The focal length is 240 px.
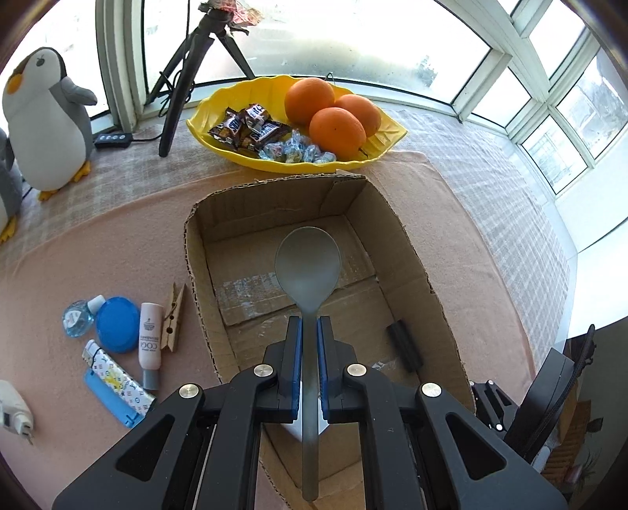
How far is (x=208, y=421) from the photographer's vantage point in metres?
0.061

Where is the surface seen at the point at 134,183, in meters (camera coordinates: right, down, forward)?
(-0.208, -0.092, 0.221)

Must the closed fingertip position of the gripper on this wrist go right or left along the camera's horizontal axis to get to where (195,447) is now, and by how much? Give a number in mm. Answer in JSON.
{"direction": "left", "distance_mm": 33}

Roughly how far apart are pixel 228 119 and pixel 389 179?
232 millimetres

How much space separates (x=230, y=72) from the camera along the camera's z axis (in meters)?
0.297

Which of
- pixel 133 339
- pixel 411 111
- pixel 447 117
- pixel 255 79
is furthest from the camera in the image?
pixel 447 117

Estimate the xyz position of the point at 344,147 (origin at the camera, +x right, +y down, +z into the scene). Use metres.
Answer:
(0.041, -0.135, 0.263)

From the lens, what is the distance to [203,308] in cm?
13.7

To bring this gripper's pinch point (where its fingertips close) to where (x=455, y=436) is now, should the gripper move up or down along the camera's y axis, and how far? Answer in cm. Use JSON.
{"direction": "down", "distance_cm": 1.9}

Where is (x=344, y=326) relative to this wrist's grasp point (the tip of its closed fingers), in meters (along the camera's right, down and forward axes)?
(0.031, 0.025, 0.079)

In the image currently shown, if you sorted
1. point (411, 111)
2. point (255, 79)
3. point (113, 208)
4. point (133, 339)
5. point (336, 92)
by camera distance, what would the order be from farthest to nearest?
point (411, 111) → point (336, 92) → point (255, 79) → point (113, 208) → point (133, 339)

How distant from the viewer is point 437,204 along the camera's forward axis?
1.077 feet

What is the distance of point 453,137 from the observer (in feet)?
1.627

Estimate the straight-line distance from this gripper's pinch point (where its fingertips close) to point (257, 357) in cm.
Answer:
7.8

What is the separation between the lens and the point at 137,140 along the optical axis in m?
0.242

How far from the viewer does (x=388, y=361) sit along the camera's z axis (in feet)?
0.671

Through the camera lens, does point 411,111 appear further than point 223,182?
Yes

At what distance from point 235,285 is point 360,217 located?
0.138 m

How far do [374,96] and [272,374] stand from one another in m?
0.558

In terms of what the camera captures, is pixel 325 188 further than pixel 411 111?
No

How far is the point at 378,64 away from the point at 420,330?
53.0cm

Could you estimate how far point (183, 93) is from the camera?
19.8cm

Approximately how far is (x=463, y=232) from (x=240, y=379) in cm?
37.2

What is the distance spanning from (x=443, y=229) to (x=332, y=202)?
0.613ft

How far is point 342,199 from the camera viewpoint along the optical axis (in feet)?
0.766

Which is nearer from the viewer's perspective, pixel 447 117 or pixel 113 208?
pixel 113 208

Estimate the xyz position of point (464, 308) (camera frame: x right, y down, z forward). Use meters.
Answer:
(0.200, 0.062, 0.262)
